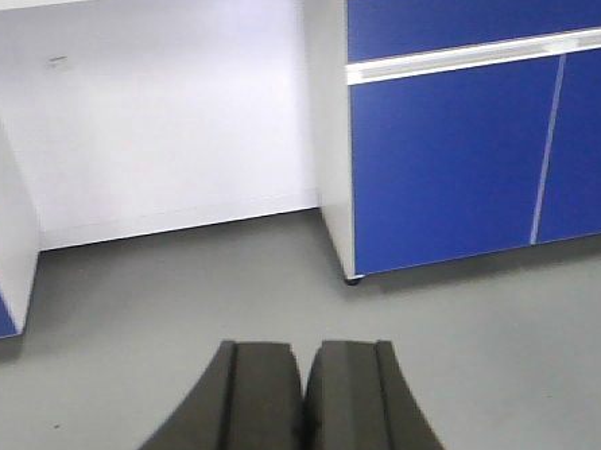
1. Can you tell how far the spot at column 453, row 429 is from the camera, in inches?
45.3 inches
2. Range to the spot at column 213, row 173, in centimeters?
148.5 centimeters
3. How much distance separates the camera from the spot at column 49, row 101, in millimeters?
1319 millimeters
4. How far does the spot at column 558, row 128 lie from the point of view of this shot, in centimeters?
120.0 centimeters
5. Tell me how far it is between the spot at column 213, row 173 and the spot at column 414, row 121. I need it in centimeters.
53.1 centimeters
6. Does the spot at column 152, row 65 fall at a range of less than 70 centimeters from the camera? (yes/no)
no
